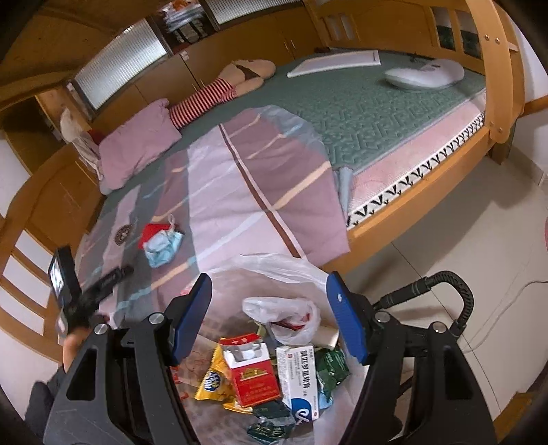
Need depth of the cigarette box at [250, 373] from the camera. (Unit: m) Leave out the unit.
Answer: 0.219
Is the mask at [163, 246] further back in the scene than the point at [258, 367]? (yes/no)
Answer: yes
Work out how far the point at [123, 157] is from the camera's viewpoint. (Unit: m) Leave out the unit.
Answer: 0.889
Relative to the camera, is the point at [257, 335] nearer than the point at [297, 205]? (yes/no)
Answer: yes
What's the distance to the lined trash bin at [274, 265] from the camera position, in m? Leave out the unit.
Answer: 0.215
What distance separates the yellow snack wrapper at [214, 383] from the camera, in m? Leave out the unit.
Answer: 0.221
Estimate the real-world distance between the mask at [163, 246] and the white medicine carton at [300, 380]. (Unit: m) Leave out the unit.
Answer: 0.332
